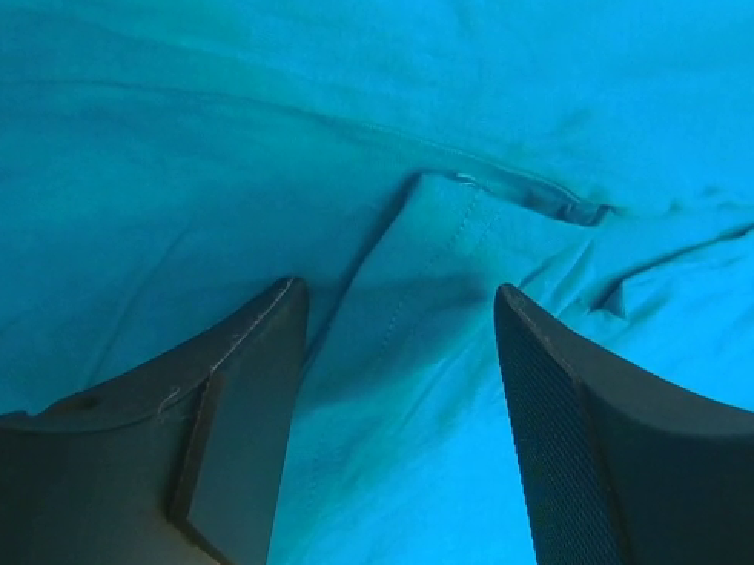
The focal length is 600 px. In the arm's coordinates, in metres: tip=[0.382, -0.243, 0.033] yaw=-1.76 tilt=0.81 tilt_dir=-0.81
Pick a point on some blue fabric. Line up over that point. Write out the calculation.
Blue fabric: pixel (178, 115)
Where the gripper would land: (370, 279)
Gap right in the image: about -0.045 m
Gap up in the image: about 0.044 m
Image right, in the arm's axes = (cos(yaw), sin(yaw)) = (cos(-1.76), sin(-1.76)) = (-0.188, -0.982)
Image up, in the arm's axes = (-sin(yaw), cos(yaw)) = (0.982, -0.188)
Move = gap right * image right + gap up * image up = -0.045 * (-0.188, -0.982) + 0.044 * (0.982, -0.188) = (0.052, 0.036) m
Target = tip + move = (0.382, -0.243) + (0.052, 0.036) = (0.434, -0.207) m
Distance to move = sqrt(0.052^2 + 0.036^2) = 0.063 m
Lined up to begin with (within 0.02 m)? 0.063 >= 0.02, so no
